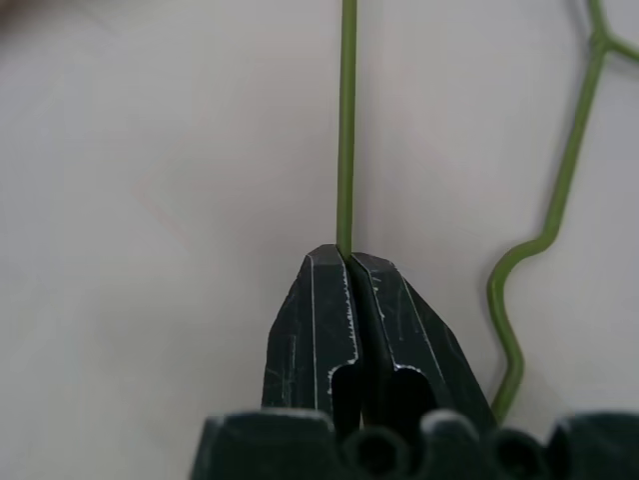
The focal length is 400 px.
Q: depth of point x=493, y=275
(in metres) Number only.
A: 0.109
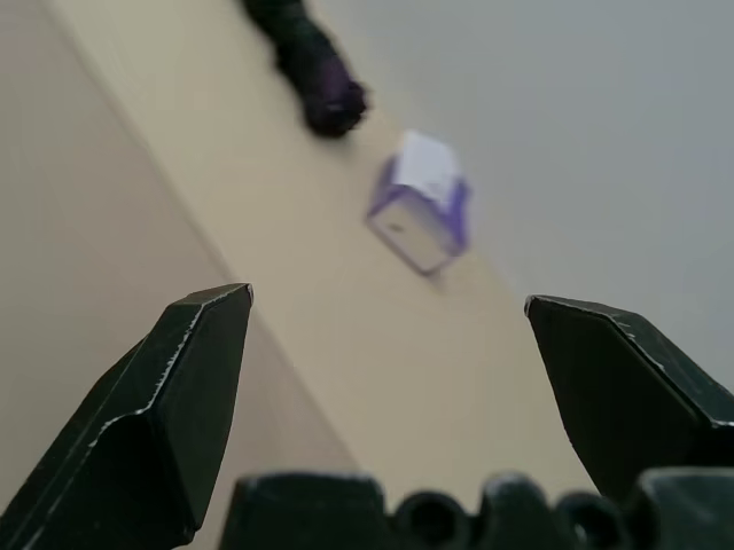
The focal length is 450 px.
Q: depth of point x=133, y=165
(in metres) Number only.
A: 0.296
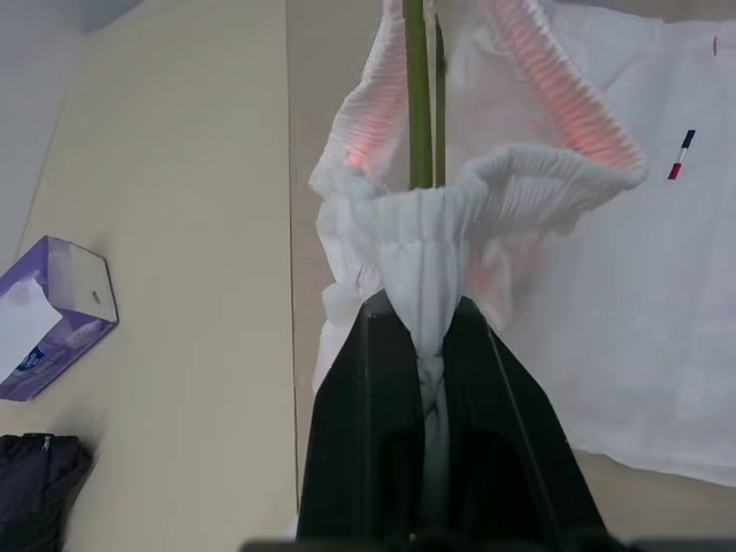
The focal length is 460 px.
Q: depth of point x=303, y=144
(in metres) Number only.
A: 0.385
